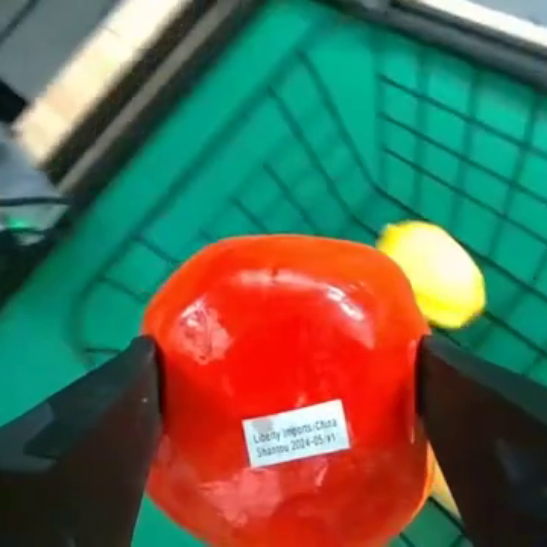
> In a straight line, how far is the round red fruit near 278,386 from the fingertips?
From the end effector fingertips to the round red fruit near 278,386 it is 14mm.
